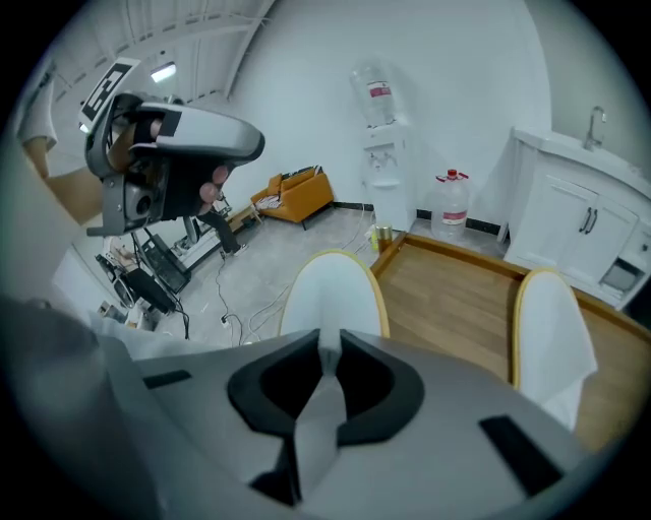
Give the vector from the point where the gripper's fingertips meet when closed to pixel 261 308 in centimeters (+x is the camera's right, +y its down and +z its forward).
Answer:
(-57.3, 39.1, 109.3)

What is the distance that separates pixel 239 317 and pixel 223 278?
927 mm

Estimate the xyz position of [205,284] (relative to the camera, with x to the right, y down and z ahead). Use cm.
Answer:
(-184.7, 42.7, 188.8)

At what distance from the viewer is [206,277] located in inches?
81.03

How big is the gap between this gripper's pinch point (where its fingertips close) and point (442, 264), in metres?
0.18

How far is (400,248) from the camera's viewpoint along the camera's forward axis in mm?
223

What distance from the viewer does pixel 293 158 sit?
2107mm

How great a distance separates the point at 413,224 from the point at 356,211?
0.78m

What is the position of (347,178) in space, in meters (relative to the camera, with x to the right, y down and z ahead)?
(0.204, -0.931, 1.695)

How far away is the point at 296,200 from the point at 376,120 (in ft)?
3.94

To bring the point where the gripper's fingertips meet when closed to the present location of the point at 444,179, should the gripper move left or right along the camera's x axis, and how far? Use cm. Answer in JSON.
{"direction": "right", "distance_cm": 76.2}

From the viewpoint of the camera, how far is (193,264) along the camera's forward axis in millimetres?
2549

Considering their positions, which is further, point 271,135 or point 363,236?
point 271,135

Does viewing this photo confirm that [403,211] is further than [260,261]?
No

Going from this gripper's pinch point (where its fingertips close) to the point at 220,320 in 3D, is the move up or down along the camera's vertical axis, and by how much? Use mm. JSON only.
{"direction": "down", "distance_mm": 577}

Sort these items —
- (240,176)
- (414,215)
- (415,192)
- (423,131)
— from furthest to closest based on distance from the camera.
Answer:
(240,176), (414,215), (415,192), (423,131)

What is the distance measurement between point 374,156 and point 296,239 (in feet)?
4.21

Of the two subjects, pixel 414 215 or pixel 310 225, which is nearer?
pixel 414 215

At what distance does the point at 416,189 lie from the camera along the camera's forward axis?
3.897 ft

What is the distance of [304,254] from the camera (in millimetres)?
1567

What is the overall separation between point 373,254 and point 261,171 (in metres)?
3.34

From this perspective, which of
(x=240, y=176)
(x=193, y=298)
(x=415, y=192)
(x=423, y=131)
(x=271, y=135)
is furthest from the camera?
(x=240, y=176)

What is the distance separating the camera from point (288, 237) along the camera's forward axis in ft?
6.62

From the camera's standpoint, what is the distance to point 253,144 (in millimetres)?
90

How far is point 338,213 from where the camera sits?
6.669ft

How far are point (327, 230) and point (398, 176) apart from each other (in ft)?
3.29

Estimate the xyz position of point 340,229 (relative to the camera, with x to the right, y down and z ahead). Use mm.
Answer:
(114, -309, 1706)
